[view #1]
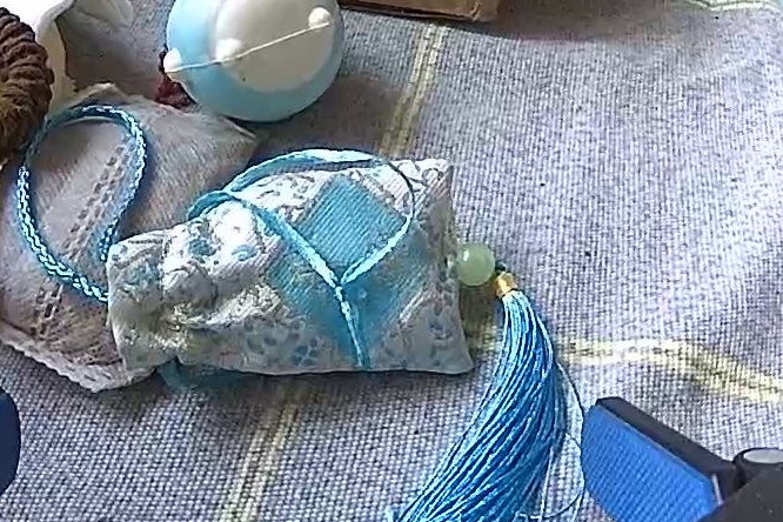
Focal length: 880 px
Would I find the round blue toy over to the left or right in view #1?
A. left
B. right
A. left
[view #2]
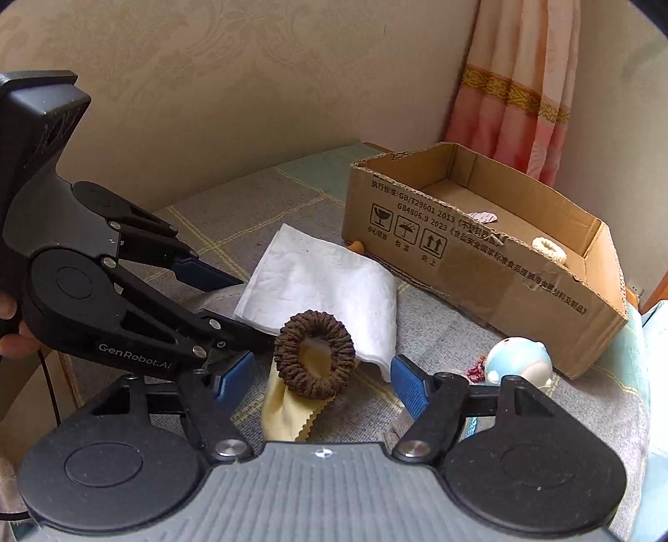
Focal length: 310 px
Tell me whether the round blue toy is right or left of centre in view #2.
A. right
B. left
A. right
